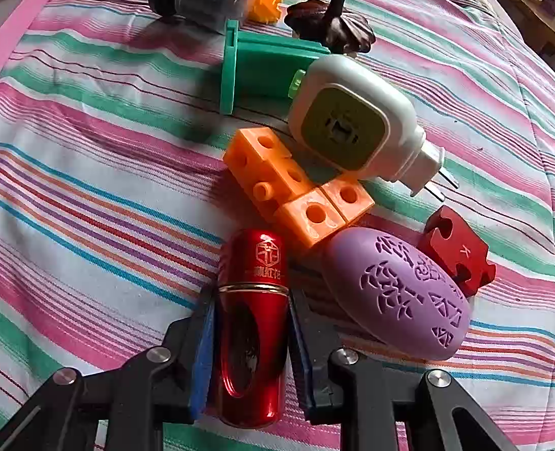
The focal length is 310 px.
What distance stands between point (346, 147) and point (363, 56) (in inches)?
4.92

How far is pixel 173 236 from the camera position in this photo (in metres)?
0.129

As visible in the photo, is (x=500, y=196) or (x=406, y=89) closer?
(x=500, y=196)

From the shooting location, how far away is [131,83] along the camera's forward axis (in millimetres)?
160

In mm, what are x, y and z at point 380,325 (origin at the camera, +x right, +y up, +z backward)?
(39, -37, -108)

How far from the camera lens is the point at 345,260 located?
114 mm

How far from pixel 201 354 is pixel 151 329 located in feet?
0.134

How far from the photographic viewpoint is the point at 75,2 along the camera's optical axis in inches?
7.52

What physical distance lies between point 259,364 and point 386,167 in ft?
0.324

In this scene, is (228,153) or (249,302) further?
(228,153)

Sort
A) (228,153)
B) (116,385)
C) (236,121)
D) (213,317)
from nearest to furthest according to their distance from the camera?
1. (116,385)
2. (213,317)
3. (228,153)
4. (236,121)

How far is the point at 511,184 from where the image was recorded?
0.184 meters

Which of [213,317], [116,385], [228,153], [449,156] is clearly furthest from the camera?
[449,156]

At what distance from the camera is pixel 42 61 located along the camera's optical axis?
15.7cm

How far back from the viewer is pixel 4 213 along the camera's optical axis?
0.112m

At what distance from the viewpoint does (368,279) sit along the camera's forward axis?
110 millimetres

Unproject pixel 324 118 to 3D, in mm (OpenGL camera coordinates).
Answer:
(22, 48, -133)

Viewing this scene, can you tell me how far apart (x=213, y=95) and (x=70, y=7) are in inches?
7.71

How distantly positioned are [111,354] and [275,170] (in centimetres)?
10.0

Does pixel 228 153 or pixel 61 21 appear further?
pixel 61 21

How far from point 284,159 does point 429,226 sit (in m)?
0.084

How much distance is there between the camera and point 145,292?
117 millimetres

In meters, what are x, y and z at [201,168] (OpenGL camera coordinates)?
(-0.036, 0.028, -0.145)
